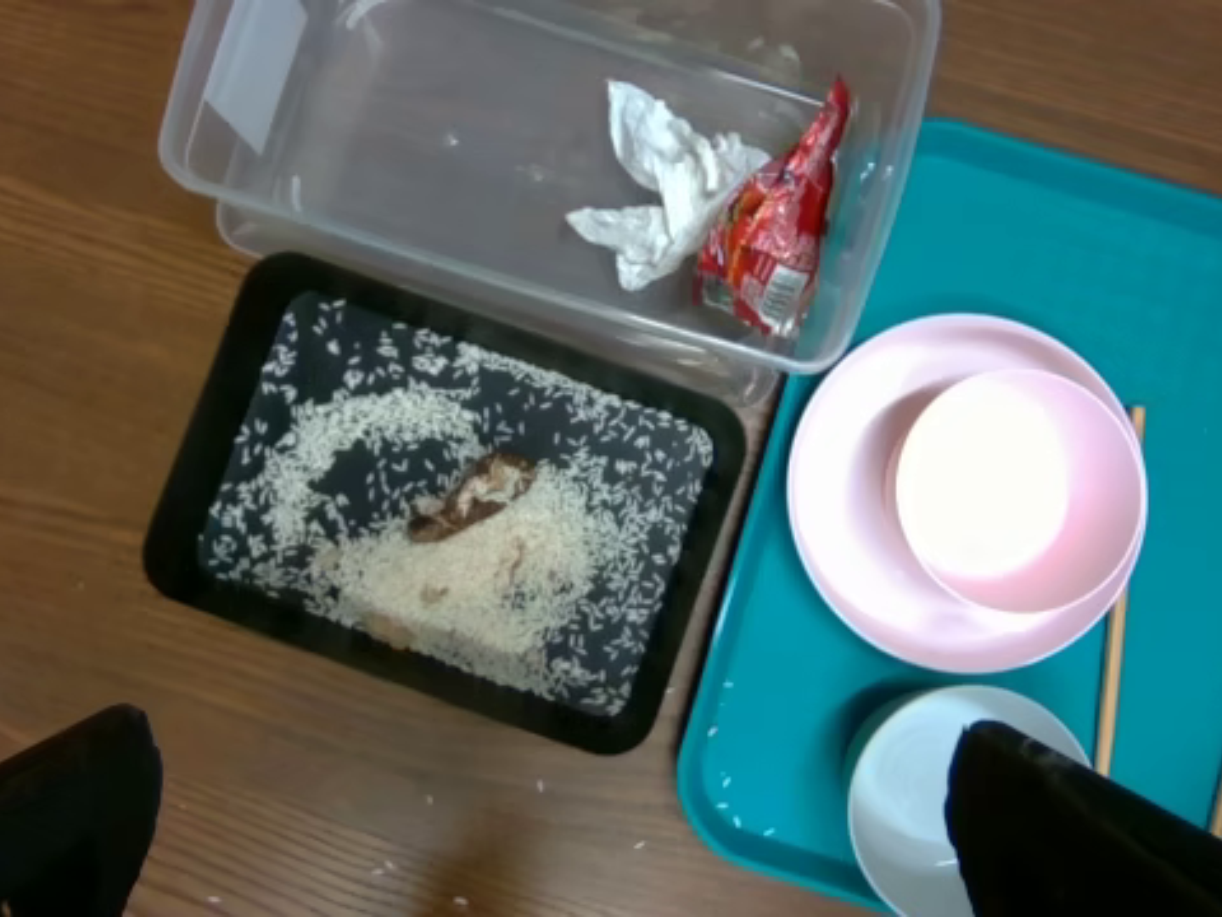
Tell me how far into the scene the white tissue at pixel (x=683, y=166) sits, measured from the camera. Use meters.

0.432 m

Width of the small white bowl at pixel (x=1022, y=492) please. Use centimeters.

11.5 cm

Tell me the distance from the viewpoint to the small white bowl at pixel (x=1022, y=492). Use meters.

0.413 m

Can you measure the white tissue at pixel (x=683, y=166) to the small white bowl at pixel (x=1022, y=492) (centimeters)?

23.9 cm

